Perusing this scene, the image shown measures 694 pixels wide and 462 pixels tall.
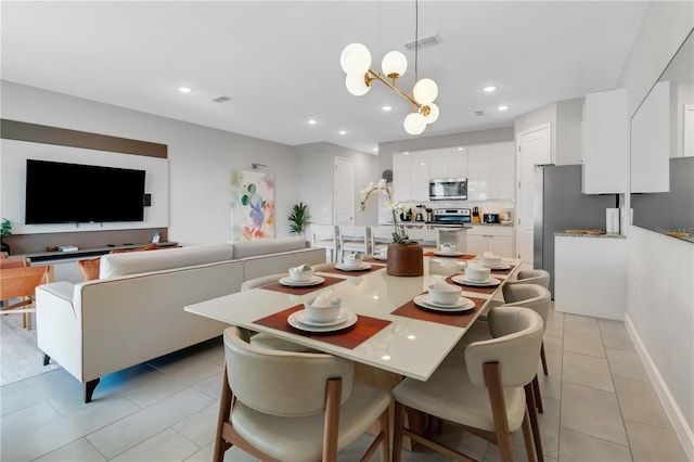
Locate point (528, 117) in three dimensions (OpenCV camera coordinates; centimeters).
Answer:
(281, -175, 514)

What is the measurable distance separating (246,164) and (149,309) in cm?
485

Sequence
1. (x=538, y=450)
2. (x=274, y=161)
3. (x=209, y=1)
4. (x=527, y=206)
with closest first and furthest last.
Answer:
(x=538, y=450)
(x=209, y=1)
(x=527, y=206)
(x=274, y=161)

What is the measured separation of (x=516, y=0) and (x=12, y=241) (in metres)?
5.73

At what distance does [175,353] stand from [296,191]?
18.0 feet

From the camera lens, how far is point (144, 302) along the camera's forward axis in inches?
89.0

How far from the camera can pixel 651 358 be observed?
2.35 metres

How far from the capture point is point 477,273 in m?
1.80

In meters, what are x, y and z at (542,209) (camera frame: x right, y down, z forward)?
(2.44, -0.26, 4.14)

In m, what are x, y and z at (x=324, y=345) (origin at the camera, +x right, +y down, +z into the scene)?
(-0.07, 0.36, 1.05)

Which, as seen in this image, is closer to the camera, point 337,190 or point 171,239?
point 171,239

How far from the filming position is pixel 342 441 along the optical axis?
3.50 ft

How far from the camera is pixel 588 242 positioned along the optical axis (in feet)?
11.7

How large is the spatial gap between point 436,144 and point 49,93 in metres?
6.06

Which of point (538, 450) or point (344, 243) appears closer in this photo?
point (538, 450)

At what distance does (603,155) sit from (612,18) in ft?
4.23

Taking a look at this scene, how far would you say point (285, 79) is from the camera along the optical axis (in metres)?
3.88

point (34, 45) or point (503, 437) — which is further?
point (34, 45)

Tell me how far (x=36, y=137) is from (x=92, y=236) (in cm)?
138

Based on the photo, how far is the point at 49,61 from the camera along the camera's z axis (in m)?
3.36

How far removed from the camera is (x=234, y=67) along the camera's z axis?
355 cm

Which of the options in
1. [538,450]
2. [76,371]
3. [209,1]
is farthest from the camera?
[209,1]

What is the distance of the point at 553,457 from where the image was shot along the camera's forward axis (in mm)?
1577
